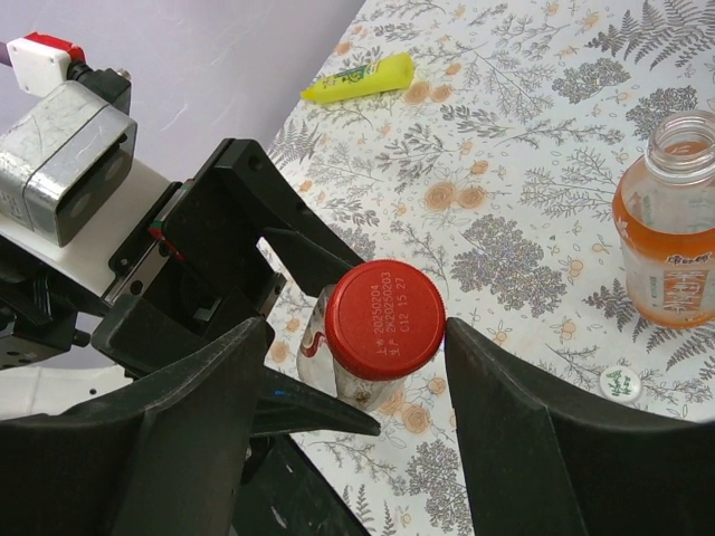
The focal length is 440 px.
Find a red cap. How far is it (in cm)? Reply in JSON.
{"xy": [385, 318], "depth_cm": 14.0}
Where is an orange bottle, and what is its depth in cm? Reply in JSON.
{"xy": [664, 201], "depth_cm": 20.8}
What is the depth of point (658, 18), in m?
0.450
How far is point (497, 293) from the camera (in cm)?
44.0
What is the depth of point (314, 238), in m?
0.216
